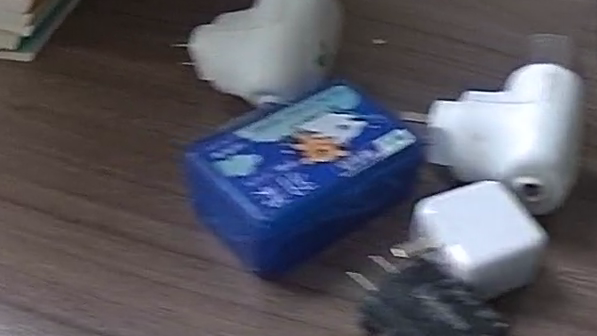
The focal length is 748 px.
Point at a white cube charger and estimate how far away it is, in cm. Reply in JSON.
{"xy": [480, 238], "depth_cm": 28.6}
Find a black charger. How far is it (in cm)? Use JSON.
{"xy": [433, 326], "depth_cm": 26.1}
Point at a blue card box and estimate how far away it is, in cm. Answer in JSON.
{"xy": [298, 183], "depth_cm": 28.9}
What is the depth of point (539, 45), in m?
0.440
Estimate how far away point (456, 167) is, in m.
0.326
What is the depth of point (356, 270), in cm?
30.4
